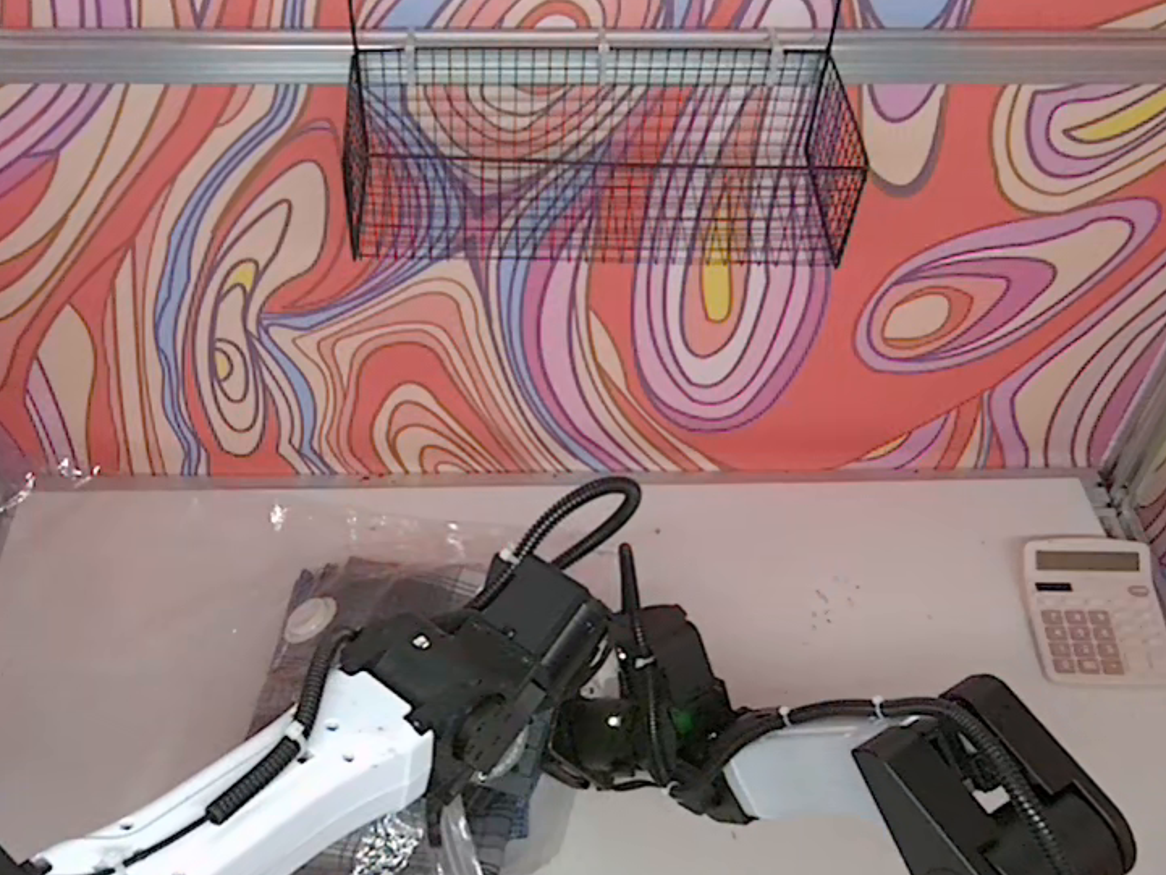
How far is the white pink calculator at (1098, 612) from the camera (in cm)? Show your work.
Physical size ~ 12.5 cm
Endpoints: (1032, 623), (1163, 601)
Apparent size = sqrt((1163 - 1032)**2 + (623 - 601)**2) = 133 px
Focal length ~ 1190 px
Distance = focal length * physical size / apparent size = 1190 * 12.5 / 133 = 111.8 cm
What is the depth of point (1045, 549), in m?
1.115
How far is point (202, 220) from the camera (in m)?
1.045
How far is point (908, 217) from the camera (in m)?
1.036
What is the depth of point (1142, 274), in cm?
109.1
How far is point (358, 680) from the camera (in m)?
0.570
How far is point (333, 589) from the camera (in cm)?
106.9
